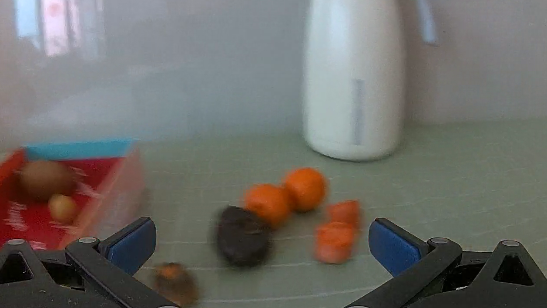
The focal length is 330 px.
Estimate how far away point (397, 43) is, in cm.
35.7
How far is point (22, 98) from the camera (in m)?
0.480
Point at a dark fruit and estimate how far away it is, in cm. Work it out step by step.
Location: (243, 235)
Edges: (215, 232), (271, 244)
Apparent size = √((271 − 215)² + (244 − 232)²) = 57 px
True size ≈ 4.1 cm
Depth = focal length × true size / apparent size = 330 × 4.1 / 57 = 23.7 cm
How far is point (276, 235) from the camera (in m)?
0.267
